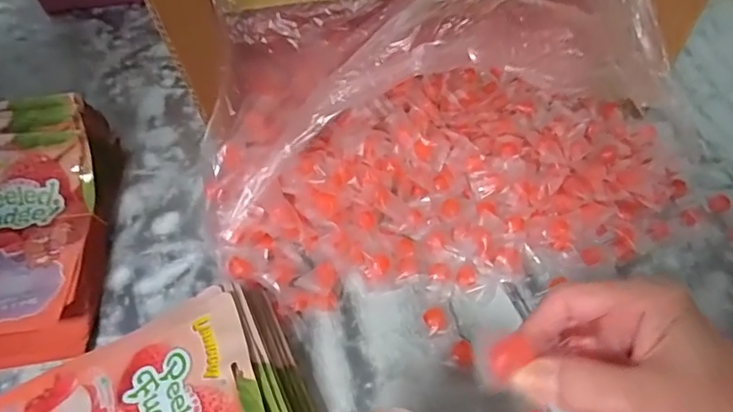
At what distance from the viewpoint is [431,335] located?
47.3 centimetres

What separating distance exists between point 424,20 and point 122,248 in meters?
0.386

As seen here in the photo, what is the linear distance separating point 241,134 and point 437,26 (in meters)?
0.220

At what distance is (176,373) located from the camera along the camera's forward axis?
420 mm

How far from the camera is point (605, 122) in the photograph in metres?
0.605

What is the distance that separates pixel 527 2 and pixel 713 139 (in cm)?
32.0

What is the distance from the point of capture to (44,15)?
2.641ft

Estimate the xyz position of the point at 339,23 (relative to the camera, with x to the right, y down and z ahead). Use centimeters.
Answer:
(-2.6, -19.4, 57.5)

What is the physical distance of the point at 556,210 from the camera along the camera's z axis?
526 millimetres

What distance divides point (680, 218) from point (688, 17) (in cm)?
20.3

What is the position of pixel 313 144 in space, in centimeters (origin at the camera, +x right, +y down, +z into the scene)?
(-5.7, -6.7, 58.3)

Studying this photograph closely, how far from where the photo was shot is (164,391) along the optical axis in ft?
1.371

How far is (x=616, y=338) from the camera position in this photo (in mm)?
233

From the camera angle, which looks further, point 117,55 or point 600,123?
point 117,55

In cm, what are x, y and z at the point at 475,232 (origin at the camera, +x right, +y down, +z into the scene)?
(11.3, 2.9, 52.2)

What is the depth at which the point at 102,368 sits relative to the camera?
439 mm

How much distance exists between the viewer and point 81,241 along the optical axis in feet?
1.708

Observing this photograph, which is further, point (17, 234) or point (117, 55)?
point (117, 55)

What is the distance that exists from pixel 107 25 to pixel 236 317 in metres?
0.557

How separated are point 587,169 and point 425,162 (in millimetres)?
170

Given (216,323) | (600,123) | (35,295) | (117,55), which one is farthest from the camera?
(117,55)

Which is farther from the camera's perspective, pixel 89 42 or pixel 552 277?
pixel 89 42

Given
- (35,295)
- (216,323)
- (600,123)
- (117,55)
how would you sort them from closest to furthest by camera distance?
(216,323) < (35,295) < (600,123) < (117,55)
